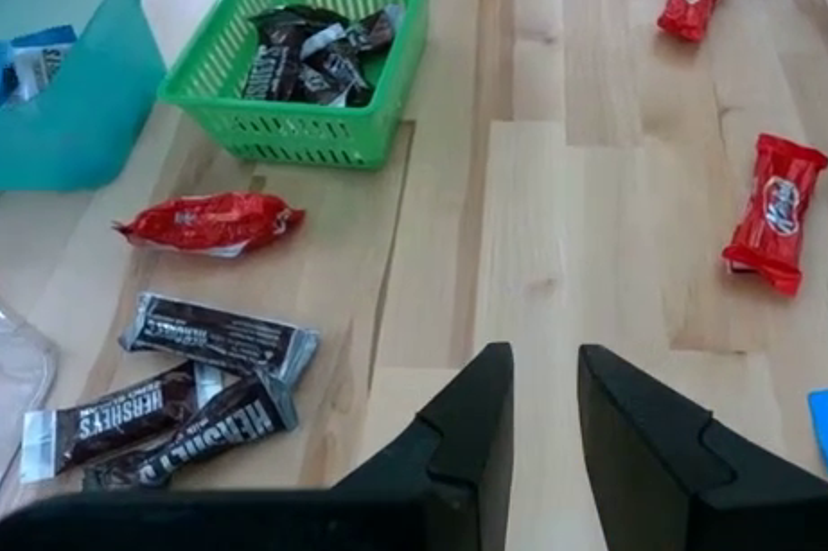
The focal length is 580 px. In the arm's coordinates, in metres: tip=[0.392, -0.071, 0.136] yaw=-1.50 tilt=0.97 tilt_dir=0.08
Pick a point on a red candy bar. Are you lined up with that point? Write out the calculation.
Red candy bar: at (762, 252)
Spot straight below the gripper: (528, 526)
Gap right in the image ≈ 0.111 m
Gap up in the image ≈ 0.114 m
Image right, in the arm's axes = (cos(yaw), sin(yaw)) = (cos(-1.50), sin(-1.50)) = (0.071, -0.997)
Image up, in the arm's axes = (-sin(yaw), cos(yaw)) = (0.997, 0.071)
Move = gap right * image right + gap up * image up = 0.111 * (0.071, -0.997) + 0.114 * (0.997, 0.071) = (0.122, -0.103) m
Target = tip + move = (0.392, -0.071) + (0.122, -0.103) = (0.514, -0.174) m
Length of the move = sqrt(0.122^2 + (-0.103)^2) = 0.160 m
Lined up (within 0.02 m)? 0.160 >= 0.02, so no
